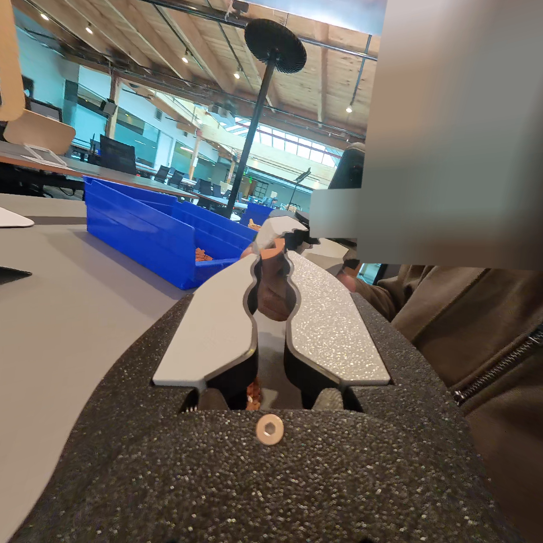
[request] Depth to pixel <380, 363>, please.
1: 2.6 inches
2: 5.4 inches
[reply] 1
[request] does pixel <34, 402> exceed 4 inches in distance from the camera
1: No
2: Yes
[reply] 2
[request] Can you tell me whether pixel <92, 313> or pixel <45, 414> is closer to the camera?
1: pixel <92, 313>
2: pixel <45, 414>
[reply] 2
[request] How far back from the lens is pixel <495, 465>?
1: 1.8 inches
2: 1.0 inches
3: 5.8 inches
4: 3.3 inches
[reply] 3
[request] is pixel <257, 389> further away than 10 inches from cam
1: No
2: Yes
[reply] 1
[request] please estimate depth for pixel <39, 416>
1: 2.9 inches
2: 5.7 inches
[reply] 2
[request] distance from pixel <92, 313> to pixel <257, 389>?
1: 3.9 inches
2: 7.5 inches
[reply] 2
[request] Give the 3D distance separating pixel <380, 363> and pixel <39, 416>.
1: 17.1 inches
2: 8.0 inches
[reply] 2
